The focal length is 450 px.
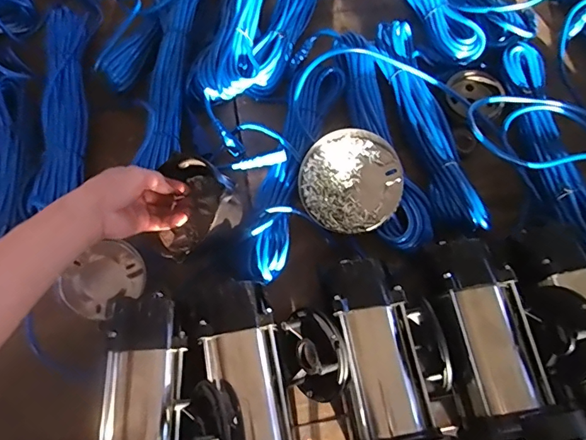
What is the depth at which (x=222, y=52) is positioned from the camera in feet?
2.13

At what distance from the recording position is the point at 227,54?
651mm

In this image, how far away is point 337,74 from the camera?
68.3 cm

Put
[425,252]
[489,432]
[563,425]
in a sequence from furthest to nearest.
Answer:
[425,252] > [489,432] > [563,425]

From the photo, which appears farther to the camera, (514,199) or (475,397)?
(514,199)

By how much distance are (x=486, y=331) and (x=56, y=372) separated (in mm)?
529

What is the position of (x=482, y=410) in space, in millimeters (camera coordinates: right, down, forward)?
(204, 204, 484)

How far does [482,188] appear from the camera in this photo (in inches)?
26.03

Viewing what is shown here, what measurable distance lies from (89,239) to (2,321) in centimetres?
11.1

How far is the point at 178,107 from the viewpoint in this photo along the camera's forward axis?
2.180ft

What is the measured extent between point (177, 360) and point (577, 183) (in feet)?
1.85

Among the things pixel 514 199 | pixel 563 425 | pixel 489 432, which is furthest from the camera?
pixel 514 199

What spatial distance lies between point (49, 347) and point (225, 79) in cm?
43.2

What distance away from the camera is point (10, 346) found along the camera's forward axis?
56.4cm

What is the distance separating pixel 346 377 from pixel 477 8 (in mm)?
617

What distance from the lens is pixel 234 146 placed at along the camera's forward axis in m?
0.65

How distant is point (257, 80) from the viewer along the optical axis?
2.167 ft

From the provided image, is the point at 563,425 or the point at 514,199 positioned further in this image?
the point at 514,199

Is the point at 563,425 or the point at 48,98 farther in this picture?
the point at 48,98

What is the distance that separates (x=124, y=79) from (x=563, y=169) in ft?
2.15

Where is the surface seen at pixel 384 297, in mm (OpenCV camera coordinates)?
(104, 89, 514)

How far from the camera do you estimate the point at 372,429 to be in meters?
0.46

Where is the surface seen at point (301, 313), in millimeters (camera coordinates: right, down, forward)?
(10, 112, 538)
